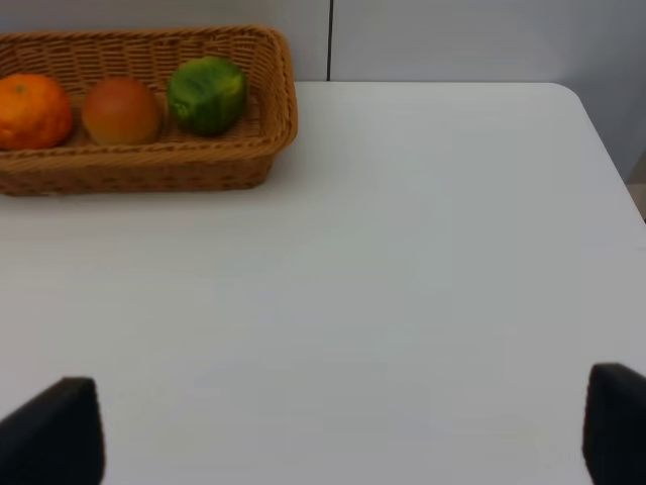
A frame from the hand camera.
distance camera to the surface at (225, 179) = 0.518 m
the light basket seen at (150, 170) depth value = 0.494 m
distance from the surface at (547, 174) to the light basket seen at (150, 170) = 0.350 m
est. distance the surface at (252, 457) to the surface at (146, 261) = 0.183 m
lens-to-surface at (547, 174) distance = 0.557 m
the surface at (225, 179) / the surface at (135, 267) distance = 0.106 m
